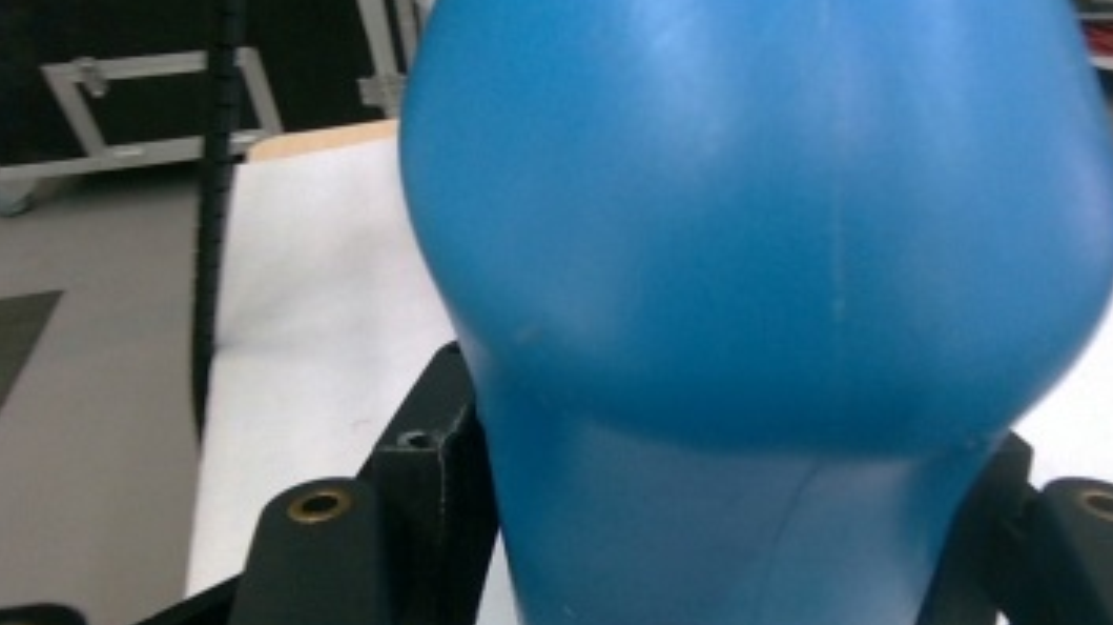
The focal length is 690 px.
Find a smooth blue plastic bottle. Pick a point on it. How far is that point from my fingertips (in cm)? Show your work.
Where the fingertips would meet: pixel (658, 396), depth ≈ 11.2 cm
Smooth blue plastic bottle: pixel (761, 168), depth ≈ 4.6 cm
Ahead = object depth - fingertip depth = 4.6 - 11.2 = -6.6 cm
Right of the fingertips ≈ 0.2 cm
Down from the fingertips ≈ -2.0 cm
Total distance = √(ahead² + right² + down²) = √((-6.6)² + 0.2² + (-2.0)²) = 6.9 cm
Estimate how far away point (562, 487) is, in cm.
6.1
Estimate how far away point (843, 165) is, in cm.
4.6
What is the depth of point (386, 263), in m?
0.37
